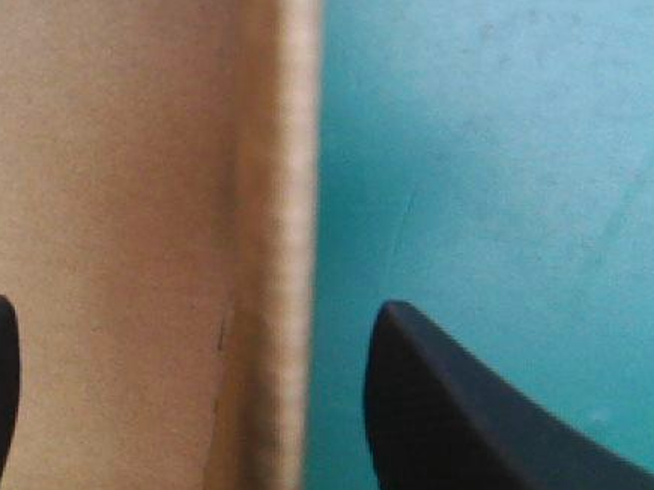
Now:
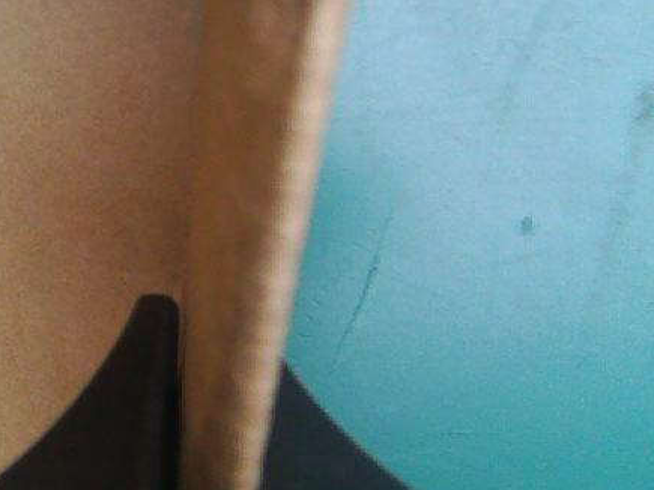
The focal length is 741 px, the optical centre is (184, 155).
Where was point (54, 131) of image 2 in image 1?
[98, 339]
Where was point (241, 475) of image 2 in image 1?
on the gripper
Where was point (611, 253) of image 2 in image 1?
out of view
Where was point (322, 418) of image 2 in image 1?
on the gripper
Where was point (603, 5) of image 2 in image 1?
out of view
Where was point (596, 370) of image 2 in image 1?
out of view
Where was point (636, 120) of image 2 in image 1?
out of view
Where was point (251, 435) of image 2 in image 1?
on the gripper
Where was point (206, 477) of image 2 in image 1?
on the gripper
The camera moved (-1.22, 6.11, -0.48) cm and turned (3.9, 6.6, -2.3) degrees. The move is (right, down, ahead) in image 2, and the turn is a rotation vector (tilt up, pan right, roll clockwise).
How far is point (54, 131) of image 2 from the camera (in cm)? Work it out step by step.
Same point in image 1: (98, 339)
Lens distortion: small
Corrected for the turn = (98, 339) rotated by (-3.9, -6.6, 2.3) degrees = (-1, 393)
Disparity in y = 393 − 131 = 262 px
Pixels from centre = 393 − 155 = 238 px
Depth = (focal length × move down − pixels from centre × move ahead) ÷ disparity = (741 × 6.11 − 238 × (-0.48)) ÷ 262 = (4527.51 − (-114.24)) ÷ 262 = 4641.75 ÷ 262 = 17.7 cm
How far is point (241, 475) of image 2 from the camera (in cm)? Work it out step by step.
Same point in image 1: it moves with the camera, so can't triangulate
Estimated depth ≈ 7.2 cm
